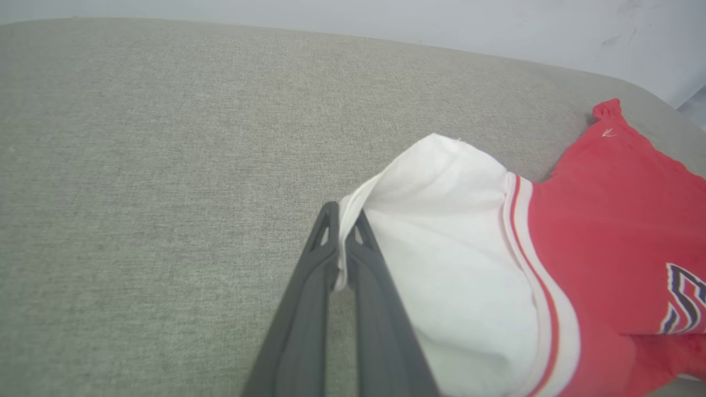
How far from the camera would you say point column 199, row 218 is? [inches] About 6.1 inches from the camera.
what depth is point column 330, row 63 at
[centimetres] It's 29.4 centimetres away.
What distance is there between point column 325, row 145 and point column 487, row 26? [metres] 0.556 metres
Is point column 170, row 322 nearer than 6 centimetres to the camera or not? no
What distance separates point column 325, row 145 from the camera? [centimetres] Point column 325, row 145 sits about 20.8 centimetres away.
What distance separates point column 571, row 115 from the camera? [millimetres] Looks like 311 millimetres.
